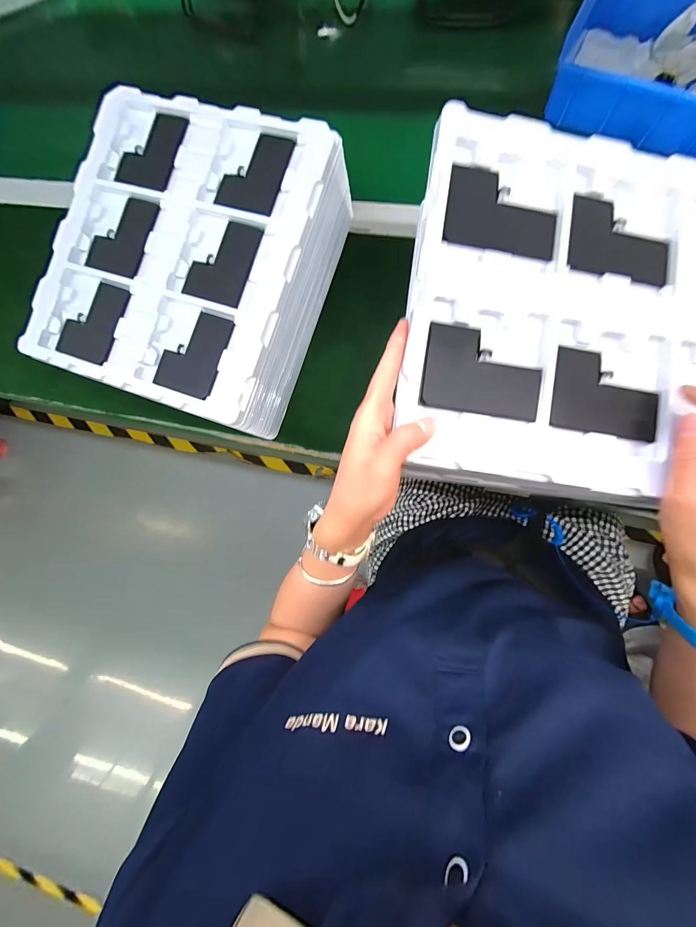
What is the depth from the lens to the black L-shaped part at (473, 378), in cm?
26.5
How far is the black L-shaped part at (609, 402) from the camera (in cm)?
26.6
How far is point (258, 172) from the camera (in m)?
0.36
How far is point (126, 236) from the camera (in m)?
0.38
